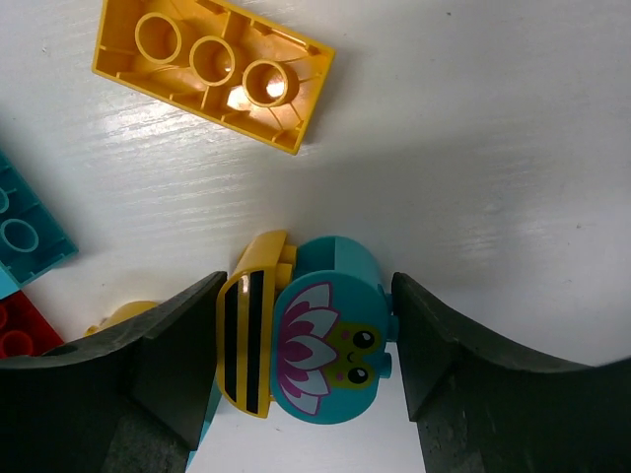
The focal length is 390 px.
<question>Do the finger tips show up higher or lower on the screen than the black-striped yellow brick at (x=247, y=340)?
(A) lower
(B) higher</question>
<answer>B</answer>
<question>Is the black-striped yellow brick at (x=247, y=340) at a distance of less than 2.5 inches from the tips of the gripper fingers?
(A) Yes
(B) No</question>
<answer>A</answer>
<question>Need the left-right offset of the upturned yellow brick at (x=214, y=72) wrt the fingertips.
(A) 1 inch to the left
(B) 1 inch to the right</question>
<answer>A</answer>
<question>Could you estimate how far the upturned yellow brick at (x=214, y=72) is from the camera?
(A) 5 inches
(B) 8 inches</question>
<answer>A</answer>
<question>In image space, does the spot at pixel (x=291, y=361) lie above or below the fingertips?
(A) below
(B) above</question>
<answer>A</answer>
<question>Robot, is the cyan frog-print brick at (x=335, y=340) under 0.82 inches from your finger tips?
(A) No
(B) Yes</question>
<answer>A</answer>
